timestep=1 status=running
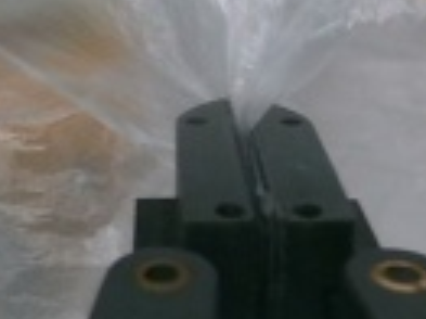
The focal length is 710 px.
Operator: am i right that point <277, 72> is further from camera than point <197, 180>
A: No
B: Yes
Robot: B: Yes
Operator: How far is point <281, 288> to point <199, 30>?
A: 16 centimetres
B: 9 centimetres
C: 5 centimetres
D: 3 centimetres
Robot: B: 9 centimetres
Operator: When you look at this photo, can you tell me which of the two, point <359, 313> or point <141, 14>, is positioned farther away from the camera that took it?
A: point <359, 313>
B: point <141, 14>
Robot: B: point <141, 14>
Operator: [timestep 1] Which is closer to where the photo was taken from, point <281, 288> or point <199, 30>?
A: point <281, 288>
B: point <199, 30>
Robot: A: point <281, 288>
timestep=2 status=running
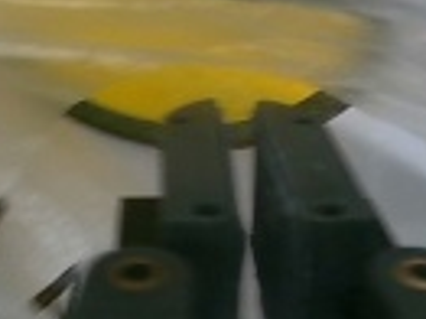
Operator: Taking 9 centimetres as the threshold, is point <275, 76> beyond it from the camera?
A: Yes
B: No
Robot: A: Yes
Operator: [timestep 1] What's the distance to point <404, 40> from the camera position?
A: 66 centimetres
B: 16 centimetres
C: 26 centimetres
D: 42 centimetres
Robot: B: 16 centimetres
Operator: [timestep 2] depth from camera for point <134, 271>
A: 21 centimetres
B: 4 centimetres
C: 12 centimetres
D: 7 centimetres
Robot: D: 7 centimetres
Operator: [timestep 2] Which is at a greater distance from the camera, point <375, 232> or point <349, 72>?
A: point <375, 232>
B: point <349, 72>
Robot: B: point <349, 72>
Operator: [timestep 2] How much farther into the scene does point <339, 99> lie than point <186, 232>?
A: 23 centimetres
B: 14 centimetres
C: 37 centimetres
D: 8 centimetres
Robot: D: 8 centimetres
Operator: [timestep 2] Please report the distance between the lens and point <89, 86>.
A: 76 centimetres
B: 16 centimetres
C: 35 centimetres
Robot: B: 16 centimetres
